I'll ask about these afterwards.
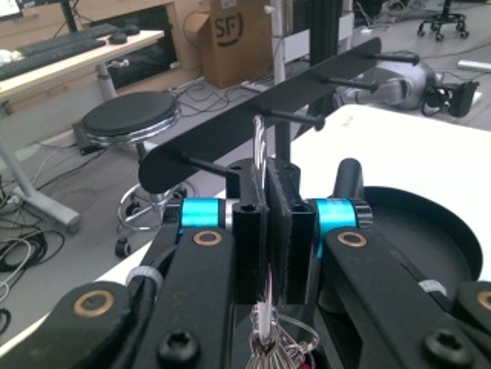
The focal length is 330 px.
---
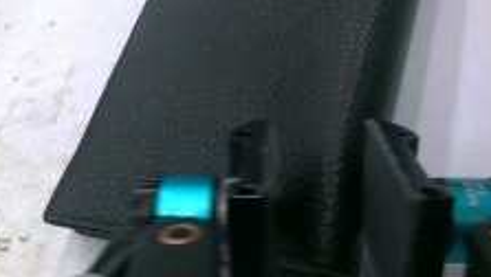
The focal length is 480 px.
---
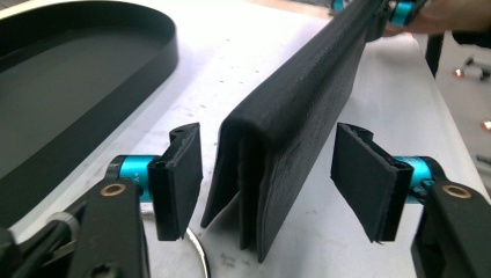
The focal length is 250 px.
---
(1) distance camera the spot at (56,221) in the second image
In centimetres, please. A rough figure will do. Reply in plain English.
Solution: 15 cm from the camera.
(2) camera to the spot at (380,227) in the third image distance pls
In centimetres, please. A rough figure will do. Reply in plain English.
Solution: Estimated at 8 cm.
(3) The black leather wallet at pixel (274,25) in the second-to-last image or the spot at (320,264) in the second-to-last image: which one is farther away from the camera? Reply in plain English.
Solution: The black leather wallet at pixel (274,25) in the second-to-last image is further away.
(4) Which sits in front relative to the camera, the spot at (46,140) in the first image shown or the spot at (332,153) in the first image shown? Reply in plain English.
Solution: Should be the spot at (332,153) in the first image shown.
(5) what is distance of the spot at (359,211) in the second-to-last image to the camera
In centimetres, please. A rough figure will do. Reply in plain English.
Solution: I'd say 10 cm.
